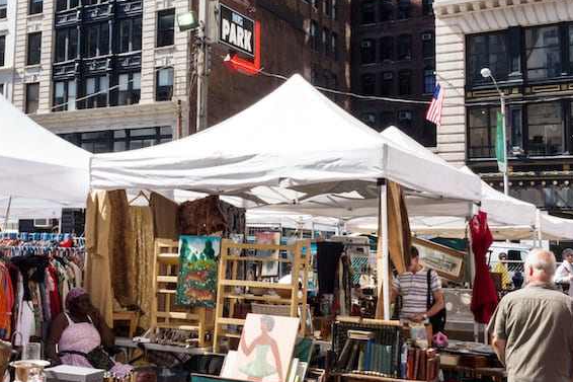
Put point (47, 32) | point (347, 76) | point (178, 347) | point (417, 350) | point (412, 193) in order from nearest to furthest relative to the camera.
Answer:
1. point (417, 350)
2. point (178, 347)
3. point (412, 193)
4. point (47, 32)
5. point (347, 76)

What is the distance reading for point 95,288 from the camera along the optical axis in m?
9.79

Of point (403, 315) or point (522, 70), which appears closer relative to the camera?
point (403, 315)

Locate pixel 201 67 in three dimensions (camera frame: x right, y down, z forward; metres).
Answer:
(-2.11, -3.08, 18.74)

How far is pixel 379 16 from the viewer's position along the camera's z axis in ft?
203

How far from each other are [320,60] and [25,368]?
5054 cm

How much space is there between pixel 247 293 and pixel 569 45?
27.9 m

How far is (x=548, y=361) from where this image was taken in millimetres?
6558

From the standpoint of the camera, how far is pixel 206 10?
58.8ft

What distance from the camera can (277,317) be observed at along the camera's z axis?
294 inches

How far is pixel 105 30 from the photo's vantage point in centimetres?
4125

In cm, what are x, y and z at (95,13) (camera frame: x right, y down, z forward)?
(-1070, -994, 4152)

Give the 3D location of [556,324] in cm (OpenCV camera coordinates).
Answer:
(223, 111, 662)

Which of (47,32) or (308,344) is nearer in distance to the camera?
(308,344)

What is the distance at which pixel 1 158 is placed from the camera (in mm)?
8767

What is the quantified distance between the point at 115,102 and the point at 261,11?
10.9m

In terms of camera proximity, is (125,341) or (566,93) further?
(566,93)

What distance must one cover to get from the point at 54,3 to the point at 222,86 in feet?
37.3

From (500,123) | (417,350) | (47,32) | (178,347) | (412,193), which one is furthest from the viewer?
(47,32)

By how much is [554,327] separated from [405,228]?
2494 millimetres

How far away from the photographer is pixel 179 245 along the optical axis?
9.35 meters

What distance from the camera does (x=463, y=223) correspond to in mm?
17075

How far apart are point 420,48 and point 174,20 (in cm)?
2635
